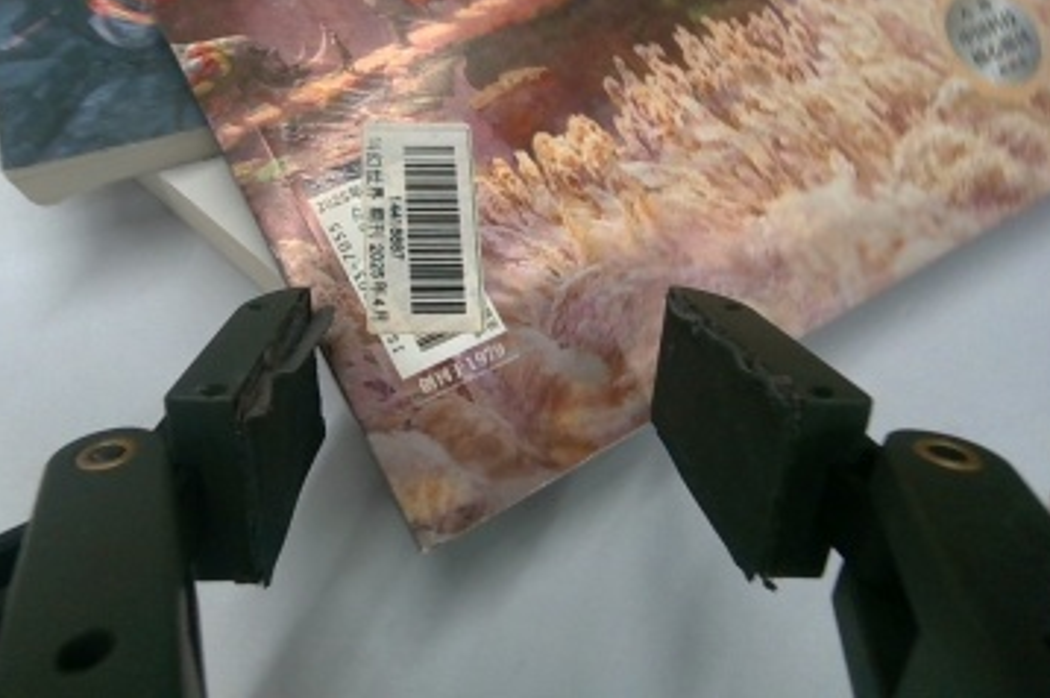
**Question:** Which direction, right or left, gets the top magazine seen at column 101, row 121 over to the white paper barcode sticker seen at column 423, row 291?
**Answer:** right

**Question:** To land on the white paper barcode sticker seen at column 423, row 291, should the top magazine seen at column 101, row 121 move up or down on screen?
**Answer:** down

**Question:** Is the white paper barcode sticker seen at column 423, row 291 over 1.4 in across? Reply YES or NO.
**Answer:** NO

